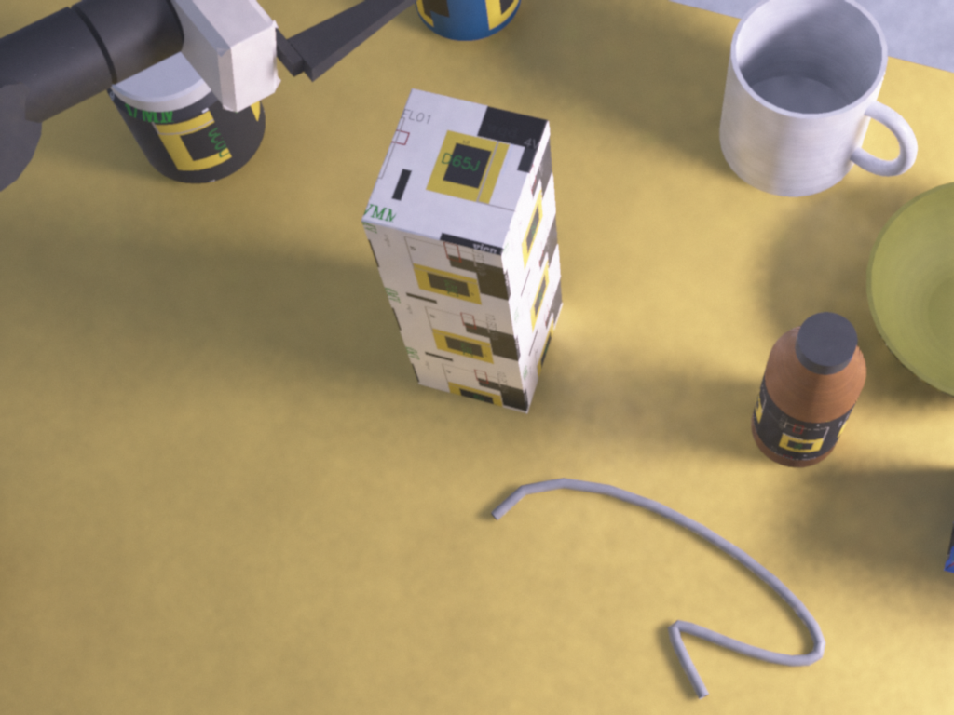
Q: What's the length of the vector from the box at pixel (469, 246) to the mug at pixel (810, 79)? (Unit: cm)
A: roughly 37 centimetres
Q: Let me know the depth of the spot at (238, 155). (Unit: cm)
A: roughly 94 centimetres
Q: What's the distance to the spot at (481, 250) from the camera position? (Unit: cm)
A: roughly 68 centimetres
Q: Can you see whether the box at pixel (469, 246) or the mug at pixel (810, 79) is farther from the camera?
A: the mug
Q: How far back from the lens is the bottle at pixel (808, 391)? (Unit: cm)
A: roughly 75 centimetres
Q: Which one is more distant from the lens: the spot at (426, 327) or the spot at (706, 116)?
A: the spot at (706, 116)
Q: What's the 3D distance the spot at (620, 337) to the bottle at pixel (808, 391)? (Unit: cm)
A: roughly 17 centimetres
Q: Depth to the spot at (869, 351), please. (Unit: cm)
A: roughly 88 centimetres
